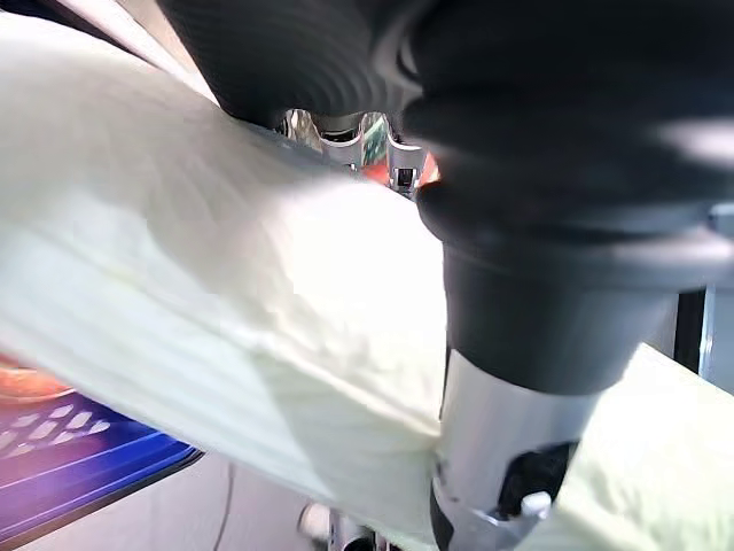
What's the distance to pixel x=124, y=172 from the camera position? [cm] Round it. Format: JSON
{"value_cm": 9}
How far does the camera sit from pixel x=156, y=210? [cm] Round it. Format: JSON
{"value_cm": 9}
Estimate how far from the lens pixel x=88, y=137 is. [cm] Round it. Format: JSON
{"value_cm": 9}
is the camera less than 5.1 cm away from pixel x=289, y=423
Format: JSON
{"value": false}
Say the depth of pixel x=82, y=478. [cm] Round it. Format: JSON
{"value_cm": 27}
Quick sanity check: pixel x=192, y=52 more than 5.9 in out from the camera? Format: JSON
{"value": false}
